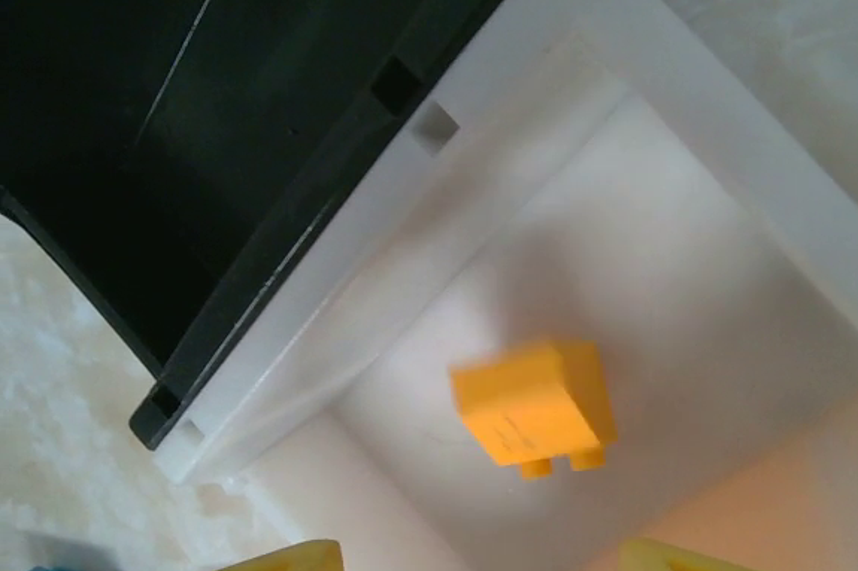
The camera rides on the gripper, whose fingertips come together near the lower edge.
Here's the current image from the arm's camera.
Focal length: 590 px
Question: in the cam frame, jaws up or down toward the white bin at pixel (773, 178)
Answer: Up

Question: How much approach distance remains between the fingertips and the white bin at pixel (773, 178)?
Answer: 0.016 m

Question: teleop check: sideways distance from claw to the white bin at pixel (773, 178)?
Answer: Right 0.042 m

